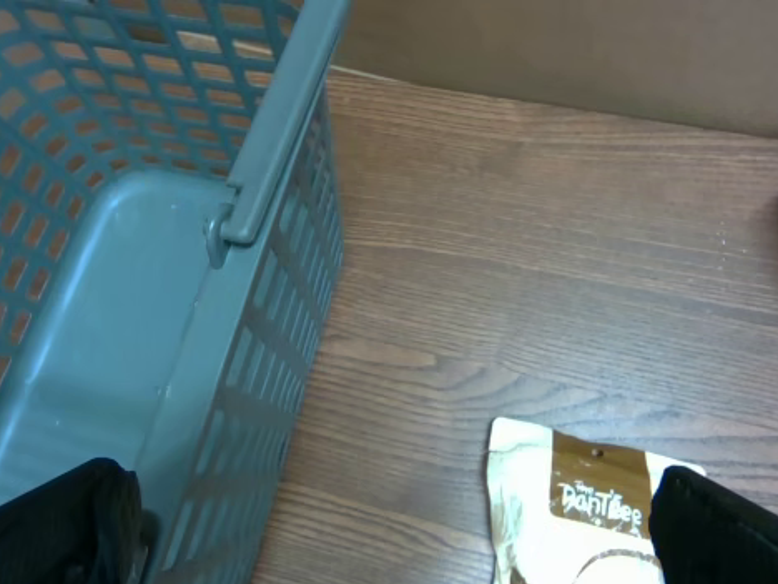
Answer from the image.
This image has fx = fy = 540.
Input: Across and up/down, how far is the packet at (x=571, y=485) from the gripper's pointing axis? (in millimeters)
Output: right by 126, down by 203
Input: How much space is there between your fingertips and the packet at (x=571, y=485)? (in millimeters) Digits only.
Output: 315
